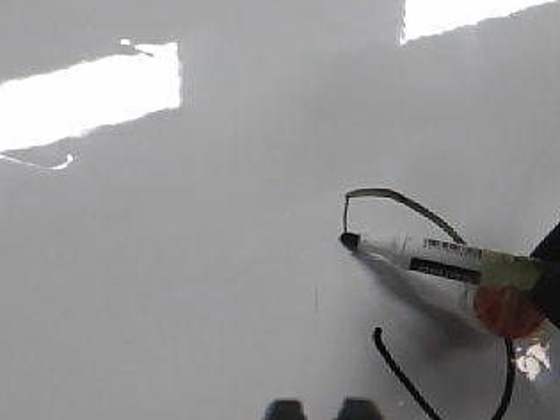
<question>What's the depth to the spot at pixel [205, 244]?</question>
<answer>32.8 cm</answer>
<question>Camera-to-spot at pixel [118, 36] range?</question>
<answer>34.3 cm</answer>
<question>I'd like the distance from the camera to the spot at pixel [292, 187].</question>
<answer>35.5 cm</answer>
